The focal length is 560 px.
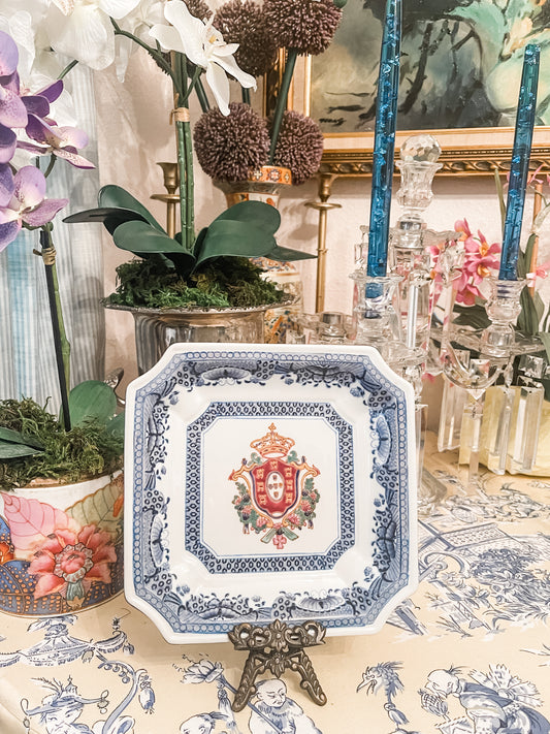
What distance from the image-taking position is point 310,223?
3.43ft

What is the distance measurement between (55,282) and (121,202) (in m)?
0.16

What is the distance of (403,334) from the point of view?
24.6 inches

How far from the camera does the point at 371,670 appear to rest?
43 centimetres

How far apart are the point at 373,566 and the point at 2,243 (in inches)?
14.8

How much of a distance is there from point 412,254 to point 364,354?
0.19 meters

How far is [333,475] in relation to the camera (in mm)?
485

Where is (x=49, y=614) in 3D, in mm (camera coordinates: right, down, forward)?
(-198, 217, 491)

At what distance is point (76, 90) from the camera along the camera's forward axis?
680 mm

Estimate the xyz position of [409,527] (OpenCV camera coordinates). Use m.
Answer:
(0.11, 0.13, 0.45)

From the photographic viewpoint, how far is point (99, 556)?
0.50 m

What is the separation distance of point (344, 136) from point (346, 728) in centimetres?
85

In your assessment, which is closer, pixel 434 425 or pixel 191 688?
pixel 191 688

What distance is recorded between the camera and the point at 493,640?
48 cm

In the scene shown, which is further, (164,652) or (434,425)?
(434,425)

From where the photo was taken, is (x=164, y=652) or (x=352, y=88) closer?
(x=164, y=652)

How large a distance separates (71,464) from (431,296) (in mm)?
452

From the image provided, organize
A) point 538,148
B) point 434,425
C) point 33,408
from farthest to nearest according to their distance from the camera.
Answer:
point 434,425 > point 538,148 > point 33,408

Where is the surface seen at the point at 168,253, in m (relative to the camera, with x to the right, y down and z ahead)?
(-0.11, -0.12, 0.59)

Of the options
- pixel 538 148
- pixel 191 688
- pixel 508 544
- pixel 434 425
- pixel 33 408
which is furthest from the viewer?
pixel 434 425

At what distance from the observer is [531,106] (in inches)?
23.6

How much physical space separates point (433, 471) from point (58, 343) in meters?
0.58

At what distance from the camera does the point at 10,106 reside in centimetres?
37
